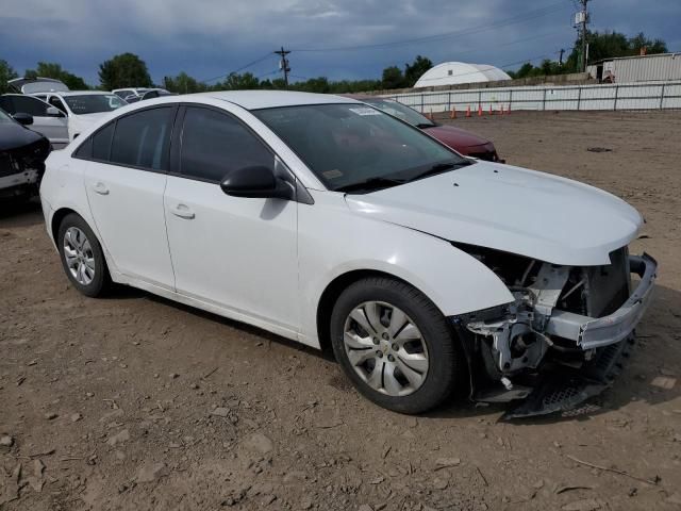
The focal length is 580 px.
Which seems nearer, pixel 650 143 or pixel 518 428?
pixel 518 428

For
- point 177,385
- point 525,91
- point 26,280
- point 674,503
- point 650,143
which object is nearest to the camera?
point 674,503

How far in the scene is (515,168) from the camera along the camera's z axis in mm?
4254

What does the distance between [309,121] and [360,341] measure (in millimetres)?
1538

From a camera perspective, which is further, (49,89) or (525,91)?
(525,91)

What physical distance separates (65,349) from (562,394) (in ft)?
10.8

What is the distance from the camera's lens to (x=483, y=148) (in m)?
8.60

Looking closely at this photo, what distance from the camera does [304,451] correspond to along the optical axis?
2914mm

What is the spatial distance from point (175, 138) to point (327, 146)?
112 cm

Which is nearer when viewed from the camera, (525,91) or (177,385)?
(177,385)

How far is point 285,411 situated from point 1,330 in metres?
2.59

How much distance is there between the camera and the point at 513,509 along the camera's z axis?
2.47 m

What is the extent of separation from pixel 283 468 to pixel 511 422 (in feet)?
4.01

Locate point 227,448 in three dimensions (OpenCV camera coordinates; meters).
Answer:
(-0.58, 0.98, 2.95)

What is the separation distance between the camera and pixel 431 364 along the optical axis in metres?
2.91

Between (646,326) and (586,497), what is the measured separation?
6.49 ft

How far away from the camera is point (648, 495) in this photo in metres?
2.51

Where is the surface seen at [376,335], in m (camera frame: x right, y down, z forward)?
(0.19, 0.43, 3.08)

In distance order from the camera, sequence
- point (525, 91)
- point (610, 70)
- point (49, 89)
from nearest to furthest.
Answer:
point (49, 89)
point (525, 91)
point (610, 70)

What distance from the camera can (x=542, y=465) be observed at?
2.73 m

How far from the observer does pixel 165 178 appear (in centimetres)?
394

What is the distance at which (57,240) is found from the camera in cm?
504

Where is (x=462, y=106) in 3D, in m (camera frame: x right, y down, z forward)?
(7.68, -9.36, 36.56)
